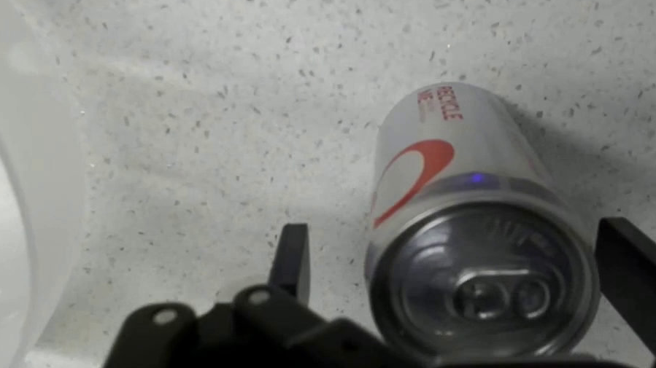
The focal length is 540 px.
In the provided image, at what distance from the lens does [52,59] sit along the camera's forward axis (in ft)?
0.732

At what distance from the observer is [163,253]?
25.4cm

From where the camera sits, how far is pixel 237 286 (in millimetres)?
256

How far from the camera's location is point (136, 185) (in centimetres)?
24.1

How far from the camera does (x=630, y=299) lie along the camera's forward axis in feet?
0.452

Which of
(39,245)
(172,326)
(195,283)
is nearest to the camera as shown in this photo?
(172,326)

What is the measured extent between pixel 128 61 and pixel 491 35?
142 mm

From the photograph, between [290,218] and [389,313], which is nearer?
[389,313]

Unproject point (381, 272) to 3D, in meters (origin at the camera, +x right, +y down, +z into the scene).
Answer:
(0.013, 0.021, 0.124)

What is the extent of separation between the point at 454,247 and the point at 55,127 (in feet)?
0.408

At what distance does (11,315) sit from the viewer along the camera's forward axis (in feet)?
0.744

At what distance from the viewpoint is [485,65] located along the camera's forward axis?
201 millimetres

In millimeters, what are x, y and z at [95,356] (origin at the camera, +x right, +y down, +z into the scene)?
(-121, 91, 285)

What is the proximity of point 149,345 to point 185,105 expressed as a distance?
0.140m

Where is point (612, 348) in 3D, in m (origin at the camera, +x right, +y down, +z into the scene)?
(0.132, 0.077, 0.243)

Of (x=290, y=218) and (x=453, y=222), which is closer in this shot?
(x=453, y=222)

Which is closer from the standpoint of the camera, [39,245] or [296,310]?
[296,310]

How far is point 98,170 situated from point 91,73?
0.142 feet

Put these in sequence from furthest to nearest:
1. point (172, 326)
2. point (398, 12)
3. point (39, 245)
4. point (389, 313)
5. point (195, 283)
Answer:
point (195, 283)
point (398, 12)
point (39, 245)
point (389, 313)
point (172, 326)

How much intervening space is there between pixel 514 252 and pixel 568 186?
11.5cm

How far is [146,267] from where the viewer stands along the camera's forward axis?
25.8 centimetres

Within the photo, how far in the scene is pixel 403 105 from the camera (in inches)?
7.76

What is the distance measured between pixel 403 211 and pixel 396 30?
10.1cm
